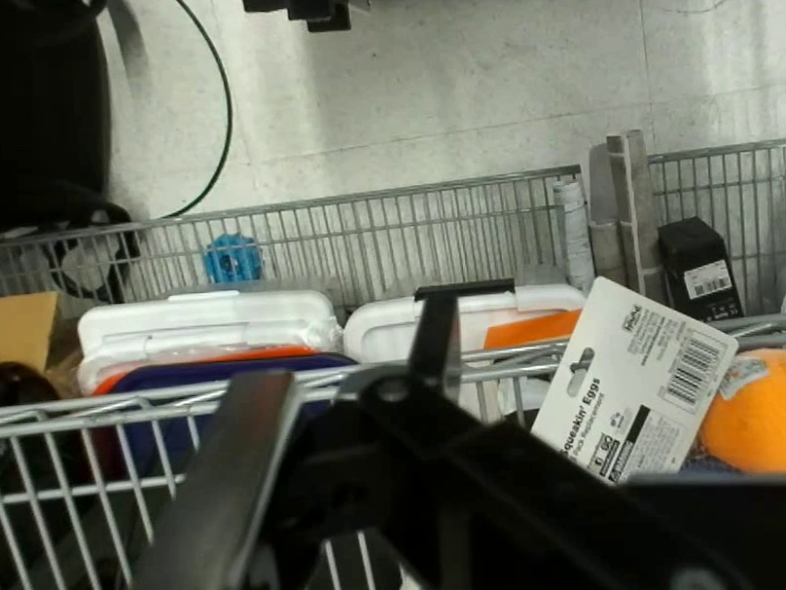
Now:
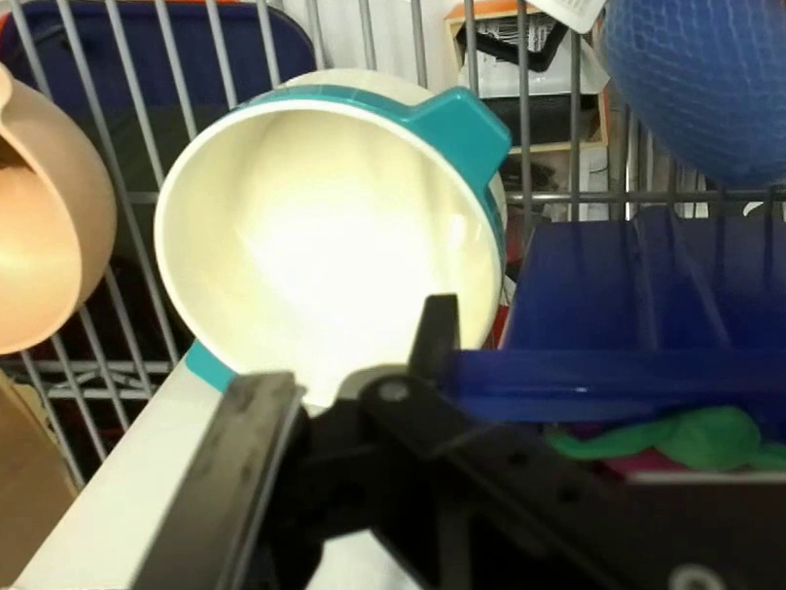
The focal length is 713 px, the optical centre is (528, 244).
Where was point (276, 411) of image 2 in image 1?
on the gripper
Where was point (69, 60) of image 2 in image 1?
hidden
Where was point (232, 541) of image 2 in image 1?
on the gripper
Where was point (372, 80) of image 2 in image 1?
hidden
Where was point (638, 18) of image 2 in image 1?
hidden
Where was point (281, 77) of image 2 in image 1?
hidden
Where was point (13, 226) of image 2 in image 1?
out of view
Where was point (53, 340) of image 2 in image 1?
out of view
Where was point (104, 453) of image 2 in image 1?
out of view
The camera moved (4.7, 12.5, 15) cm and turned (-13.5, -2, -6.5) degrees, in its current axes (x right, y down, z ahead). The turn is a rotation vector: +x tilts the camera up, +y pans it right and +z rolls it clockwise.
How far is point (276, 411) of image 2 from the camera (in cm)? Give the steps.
Match in image 1: it moves with the camera, so can't triangulate
Estimated depth ≈ 10.7 cm
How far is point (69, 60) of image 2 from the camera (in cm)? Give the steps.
Match in image 1: hidden, so can't triangulate
Estimated depth ≈ 29.8 cm
